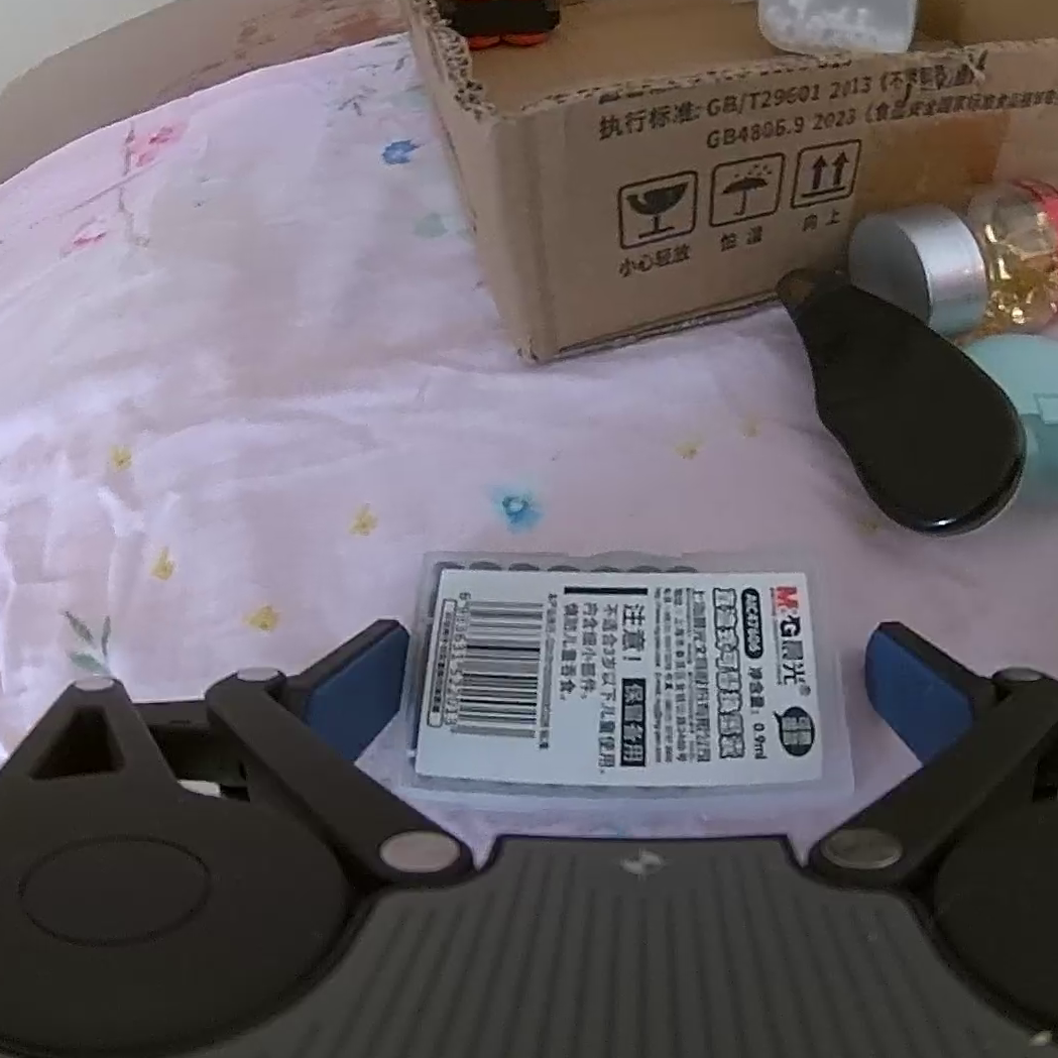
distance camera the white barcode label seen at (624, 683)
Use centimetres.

Depth: 13.7 centimetres.

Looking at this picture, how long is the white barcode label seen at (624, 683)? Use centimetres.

Maybe 7.6 centimetres.

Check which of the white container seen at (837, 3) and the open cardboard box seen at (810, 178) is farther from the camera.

Looks like the white container.

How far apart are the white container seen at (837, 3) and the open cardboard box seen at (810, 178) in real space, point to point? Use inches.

I get 5.6 inches.

